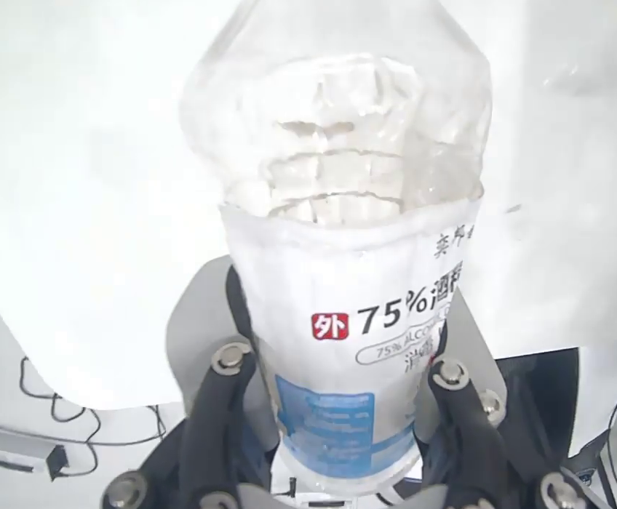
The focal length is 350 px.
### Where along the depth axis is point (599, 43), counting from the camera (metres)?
Around 0.210 metres.

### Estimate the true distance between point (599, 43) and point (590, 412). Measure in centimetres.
Around 81.1 centimetres.

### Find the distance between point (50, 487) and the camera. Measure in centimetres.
Around 130.9 centimetres.

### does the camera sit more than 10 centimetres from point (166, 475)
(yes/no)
No.

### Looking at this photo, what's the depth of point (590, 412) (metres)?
Around 0.673 metres.

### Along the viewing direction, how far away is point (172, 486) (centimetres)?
Around 7.1 centimetres.

